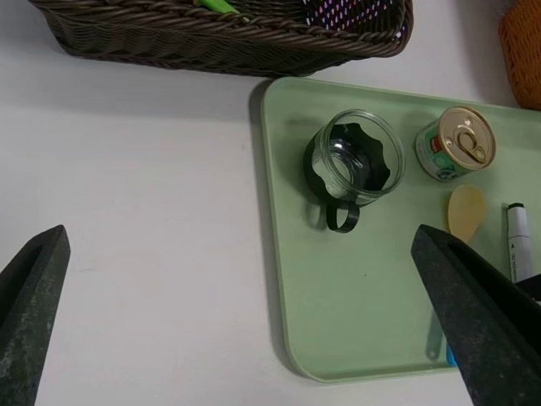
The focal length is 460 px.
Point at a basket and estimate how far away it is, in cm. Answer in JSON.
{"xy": [290, 36], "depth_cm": 31.3}
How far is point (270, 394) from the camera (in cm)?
35.1
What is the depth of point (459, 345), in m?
0.103
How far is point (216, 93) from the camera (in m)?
0.399
